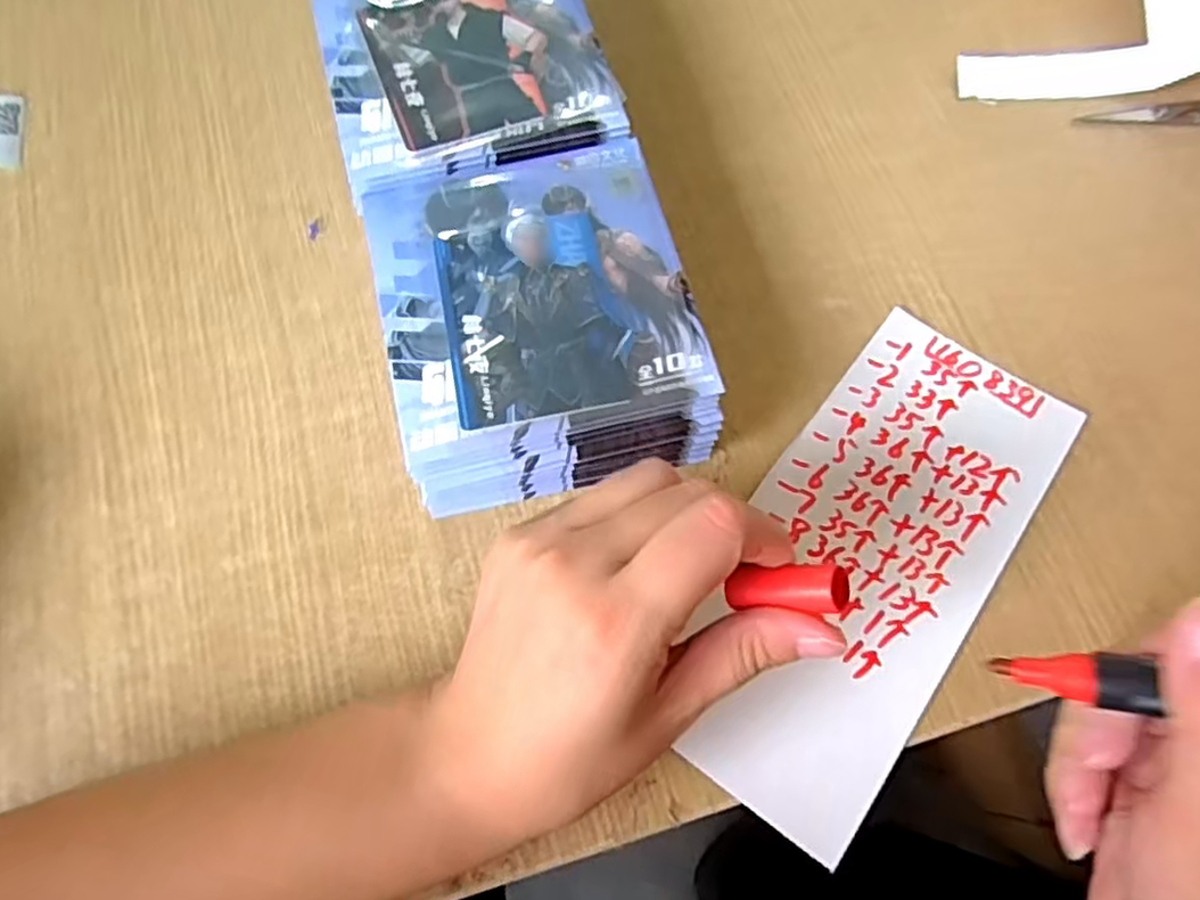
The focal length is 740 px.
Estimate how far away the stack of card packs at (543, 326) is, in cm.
33.4
